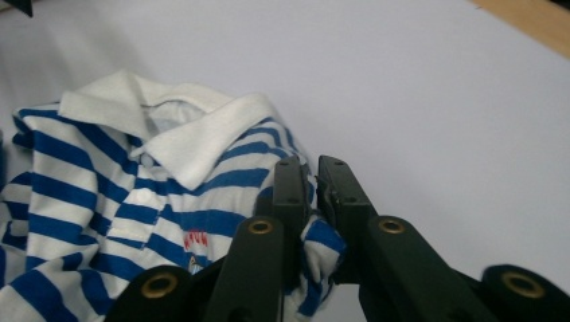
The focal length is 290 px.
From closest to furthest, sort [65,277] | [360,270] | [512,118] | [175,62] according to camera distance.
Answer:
1. [360,270]
2. [65,277]
3. [512,118]
4. [175,62]

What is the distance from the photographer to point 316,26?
0.252 m

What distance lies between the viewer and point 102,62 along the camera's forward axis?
0.760ft

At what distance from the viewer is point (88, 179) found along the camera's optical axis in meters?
0.153

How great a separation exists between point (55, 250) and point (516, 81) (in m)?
0.308

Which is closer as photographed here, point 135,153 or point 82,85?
point 135,153

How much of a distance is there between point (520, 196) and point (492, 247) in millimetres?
40

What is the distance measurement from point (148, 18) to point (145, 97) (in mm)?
96

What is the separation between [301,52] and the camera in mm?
235

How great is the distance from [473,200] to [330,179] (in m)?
0.129

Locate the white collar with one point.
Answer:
(168, 126)

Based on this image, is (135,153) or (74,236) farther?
(135,153)

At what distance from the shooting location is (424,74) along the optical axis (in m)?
0.223

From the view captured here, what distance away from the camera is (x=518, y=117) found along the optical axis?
202 mm

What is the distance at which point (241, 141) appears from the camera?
0.503 feet

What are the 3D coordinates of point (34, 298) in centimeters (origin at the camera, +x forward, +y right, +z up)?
(9.4, -8.1, -4.5)

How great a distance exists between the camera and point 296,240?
0.250 feet

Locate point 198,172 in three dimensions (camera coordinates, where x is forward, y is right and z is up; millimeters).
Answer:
(149, -44, -6)
